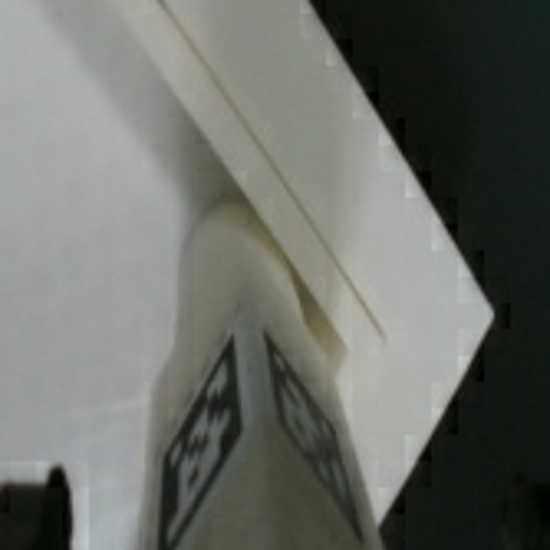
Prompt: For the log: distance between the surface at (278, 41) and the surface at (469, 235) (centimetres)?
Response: 7.8 centimetres.

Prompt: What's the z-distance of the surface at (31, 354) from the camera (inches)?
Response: 5.7 inches.

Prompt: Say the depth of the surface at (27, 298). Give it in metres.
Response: 0.141 metres.

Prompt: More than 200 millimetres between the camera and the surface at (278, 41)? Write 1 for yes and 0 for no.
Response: 0

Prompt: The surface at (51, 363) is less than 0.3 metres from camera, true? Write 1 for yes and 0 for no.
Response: 1

